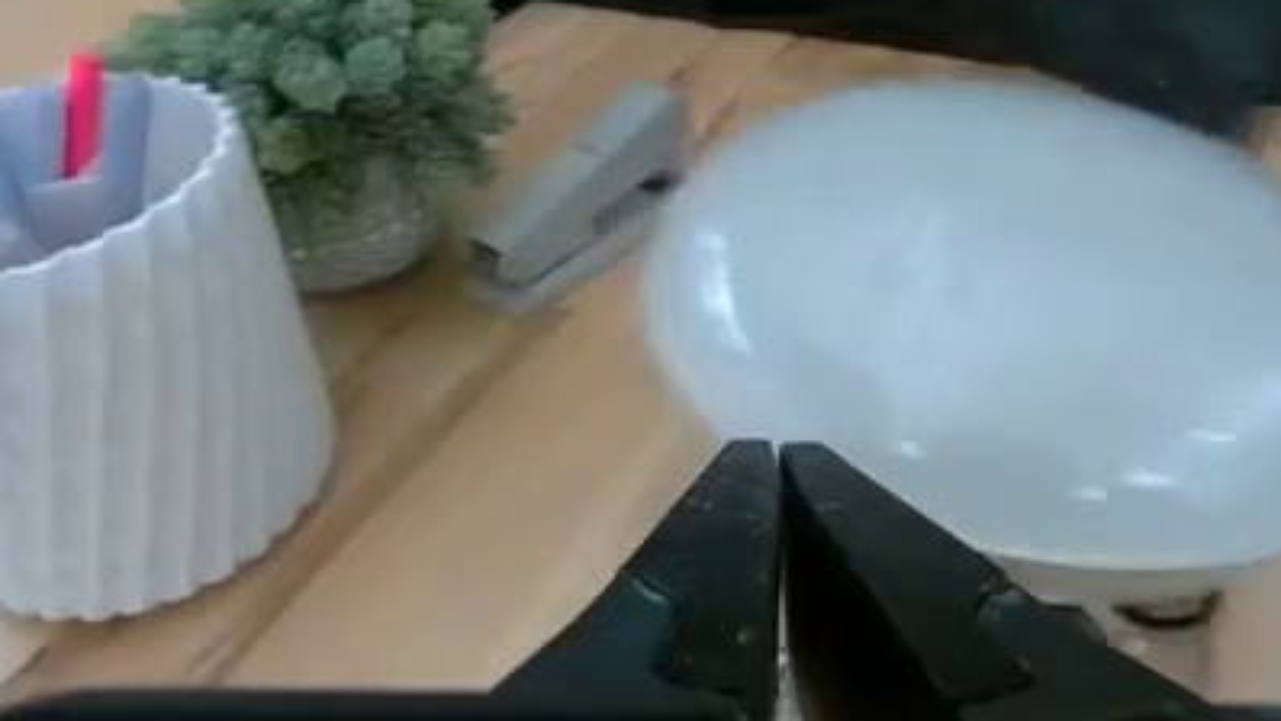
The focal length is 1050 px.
Q1. Which side should I shove the white faceted cup from, left or right, so it slides out of the frame across the more distant side edge?
Options: right | left
A1. left

Q2. With a barrier placed midway between the grey stapler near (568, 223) and the white faceted cup, which side of it in the image, left or right, would the arm reach to grab the grey stapler?
Options: right | left
A2. right

Q3. Which of the white faceted cup or the grey stapler could the wrist camera touch with a shorter straight move?
Options: the grey stapler | the white faceted cup
A3. the white faceted cup

Q4. If depth is the z coordinate along the optical axis, pointing away from the lens, is the depth of the white faceted cup lower than that of the grey stapler?
Options: no | yes
A4. yes

Q5. With a gradient filter shading the upper part of the frame, which of the grey stapler or the white faceted cup receives heavier shading?
Options: the white faceted cup | the grey stapler
A5. the grey stapler

